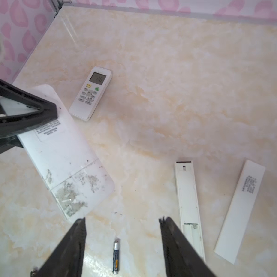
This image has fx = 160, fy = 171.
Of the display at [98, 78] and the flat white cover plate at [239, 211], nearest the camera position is the flat white cover plate.
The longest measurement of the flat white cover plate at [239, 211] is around 15.1cm.
